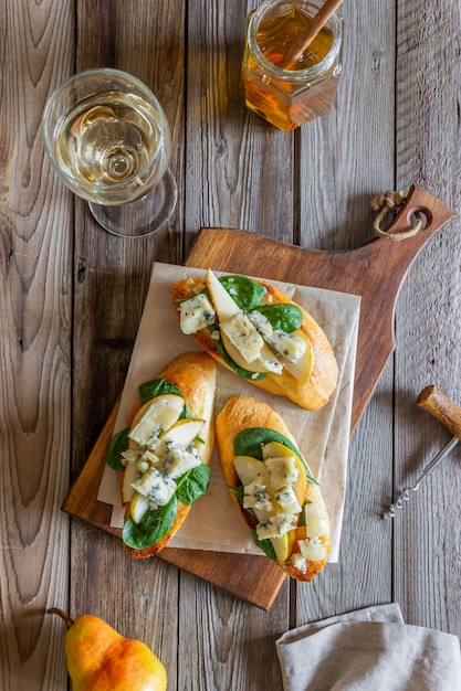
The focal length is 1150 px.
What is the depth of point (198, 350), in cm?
80.2
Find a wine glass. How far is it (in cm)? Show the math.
Pixel: (112, 150)
Endpoints: (76, 75), (152, 232)
Size in pixels = √((152 - 76)² + (232 - 75)²) = 174 px
Physical size ≈ 11.8 cm
Depth = focal length × physical size / size in pixels = 1150 × 11.8 / 174 = 78.0 cm
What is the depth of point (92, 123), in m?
0.785
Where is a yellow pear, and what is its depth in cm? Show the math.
Pixel: (108, 658)
Endpoints: (49, 612), (165, 688)
Size in pixels = √((165 - 49)² + (688 - 612)²) = 139 px
Physical size ≈ 9.4 cm
Depth = focal length × physical size / size in pixels = 1150 × 9.4 / 139 = 77.8 cm
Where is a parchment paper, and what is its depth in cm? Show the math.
Pixel: (301, 422)
Endpoints: (228, 272), (259, 552)
Size in pixels = √((259 - 228)² + (552 - 272)²) = 282 px
Physical size ≈ 19.7 cm
Depth = focal length × physical size / size in pixels = 1150 × 19.7 / 282 = 80.3 cm
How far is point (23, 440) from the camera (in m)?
0.816
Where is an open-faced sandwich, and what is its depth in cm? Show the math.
Pixel: (166, 452)
Endpoints: (139, 557), (192, 354)
Size in pixels = √((192 - 139)² + (557 - 354)²) = 210 px
Physical size ≈ 14.1 cm
Depth = focal length × physical size / size in pixels = 1150 × 14.1 / 210 = 77.2 cm
